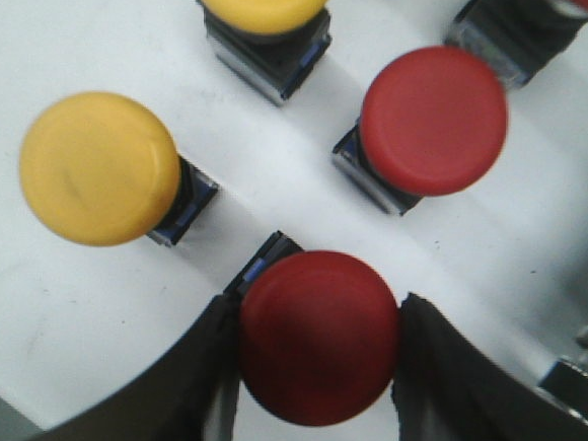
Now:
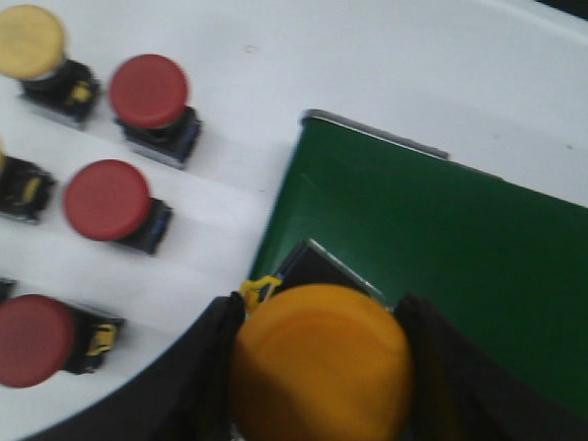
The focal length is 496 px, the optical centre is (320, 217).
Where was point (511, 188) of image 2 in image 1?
out of view
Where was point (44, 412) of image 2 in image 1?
[299, 237]
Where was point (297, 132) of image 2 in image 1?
out of view
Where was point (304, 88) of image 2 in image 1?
out of view
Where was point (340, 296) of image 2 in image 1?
moved
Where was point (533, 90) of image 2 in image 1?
out of view
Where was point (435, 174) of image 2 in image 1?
out of view
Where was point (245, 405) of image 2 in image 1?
on the gripper
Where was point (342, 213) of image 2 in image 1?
out of view
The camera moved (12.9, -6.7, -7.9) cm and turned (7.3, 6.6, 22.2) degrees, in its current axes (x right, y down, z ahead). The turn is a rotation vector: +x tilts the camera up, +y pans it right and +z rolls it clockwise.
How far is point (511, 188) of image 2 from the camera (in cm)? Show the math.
Same point in image 1: out of view, so can't triangulate
Depth ≈ 26.6 cm
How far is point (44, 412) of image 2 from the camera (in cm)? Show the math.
Same point in image 1: (299, 237)
Lens distortion: small
Corrected for the turn = (299, 237) rotated by (-7.3, -6.6, -22.2) degrees = (264, 318)
Parallax in x = 264 − 44 = 220 px
Pixels from centre = 264 − 320 = -56 px
Depth = (focal length × move right − pixels from centre × move ahead) / parallax = (496 × 12.9 − (-56) × (-7.9)) / 220 = (6398.4 − 442.4) / 220 = 5956 / 220 = 27.1 cm
